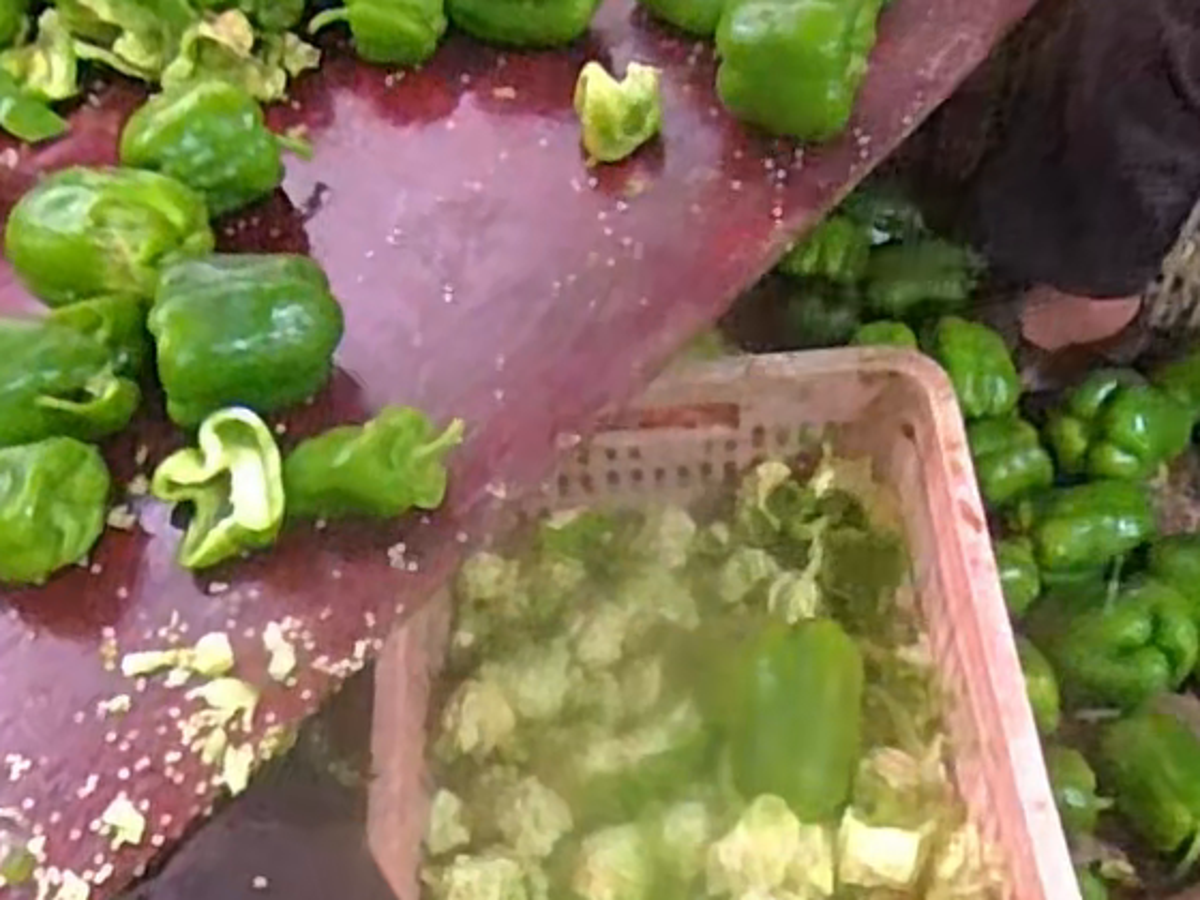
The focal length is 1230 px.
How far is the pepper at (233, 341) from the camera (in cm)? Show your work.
Opposite edges: (146, 324), (343, 324)
Physical span ≈ 10.4 cm
Span in pixels = 343 - 146 = 197 px
Depth = focal length * physical span / span in pixels = 1230 * 10.4 / 197 = 64.9 cm
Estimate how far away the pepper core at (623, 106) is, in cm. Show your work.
Opposite edges: (592, 60), (592, 166)
Physical span ≈ 6.7 cm
Span in pixels = 166 - 60 = 106 px
Depth = focal length * physical span / span in pixels = 1230 * 6.7 / 106 = 77.7 cm
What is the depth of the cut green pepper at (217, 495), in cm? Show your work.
Opposite edges: (210, 415), (264, 547)
Physical span ≈ 7.2 cm
Span in pixels = sqrt((264 - 210)^2 + (547 - 415)^2) = 143 px
Depth = focal length * physical span / span in pixels = 1230 * 7.2 / 143 = 61.9 cm
